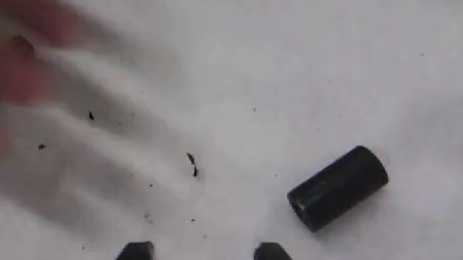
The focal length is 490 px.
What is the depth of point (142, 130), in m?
0.199
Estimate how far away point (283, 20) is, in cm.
20.2
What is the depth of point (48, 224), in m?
0.194
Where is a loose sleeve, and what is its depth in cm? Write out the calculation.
Position in the image: (337, 187)
Edges: (298, 215), (379, 160)
Size in pixels = √((379 − 298)² + (215 − 160)²) = 98 px
Real size ≈ 3.5 cm
Depth = focal length × real size ÷ size in pixels = 490 × 3.5 ÷ 98 = 17.5 cm
